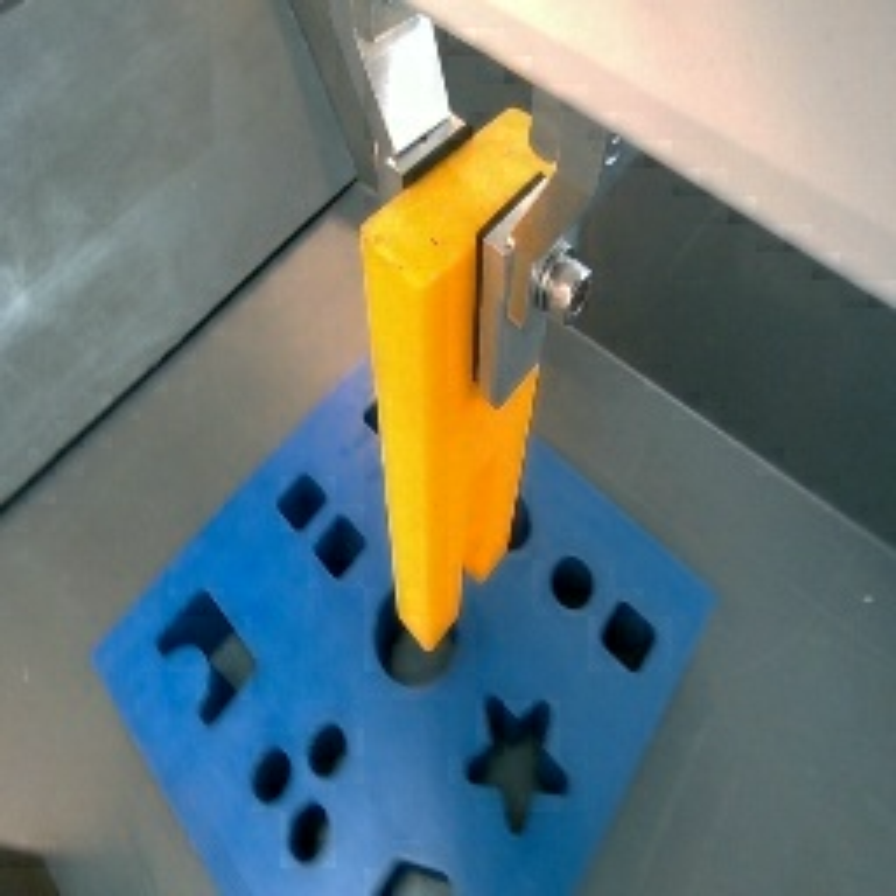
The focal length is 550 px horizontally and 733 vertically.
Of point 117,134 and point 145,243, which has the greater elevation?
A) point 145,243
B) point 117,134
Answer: B
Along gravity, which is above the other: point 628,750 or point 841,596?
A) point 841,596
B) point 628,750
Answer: B
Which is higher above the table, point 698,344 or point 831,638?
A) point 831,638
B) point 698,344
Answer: B
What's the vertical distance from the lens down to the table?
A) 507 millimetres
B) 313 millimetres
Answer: B
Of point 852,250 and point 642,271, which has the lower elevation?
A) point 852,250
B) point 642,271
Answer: B
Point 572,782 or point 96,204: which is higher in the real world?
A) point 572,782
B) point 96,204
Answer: B
